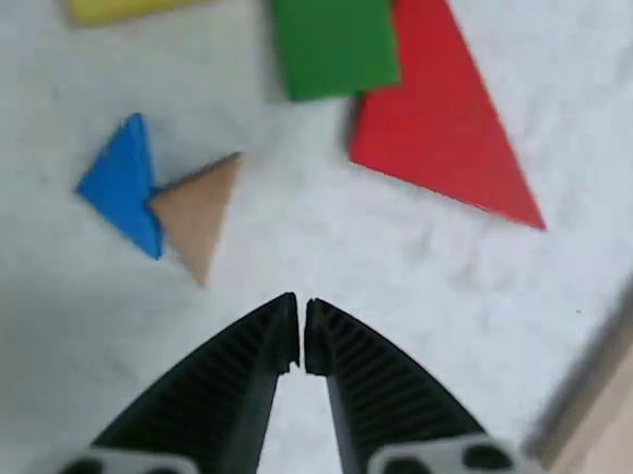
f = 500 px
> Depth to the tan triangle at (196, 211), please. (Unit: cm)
17.5cm.
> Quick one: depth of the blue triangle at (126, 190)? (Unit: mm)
170mm.
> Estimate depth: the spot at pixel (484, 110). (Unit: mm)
173mm.
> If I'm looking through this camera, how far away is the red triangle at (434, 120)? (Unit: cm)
17.2cm.
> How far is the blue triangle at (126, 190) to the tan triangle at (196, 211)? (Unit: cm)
2.4cm.
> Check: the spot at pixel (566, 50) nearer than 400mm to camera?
Yes.
